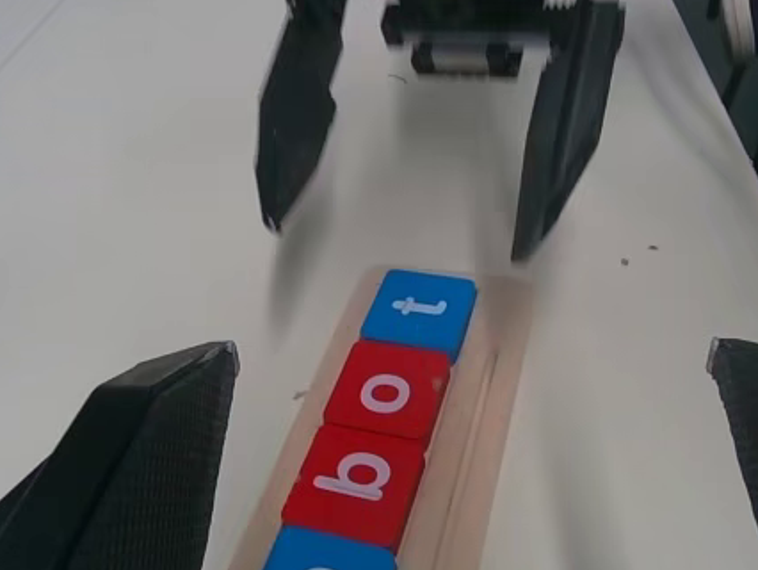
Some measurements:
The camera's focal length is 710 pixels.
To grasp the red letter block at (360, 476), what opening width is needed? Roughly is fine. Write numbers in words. three centimetres
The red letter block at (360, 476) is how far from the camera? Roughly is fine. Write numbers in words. eighteen centimetres
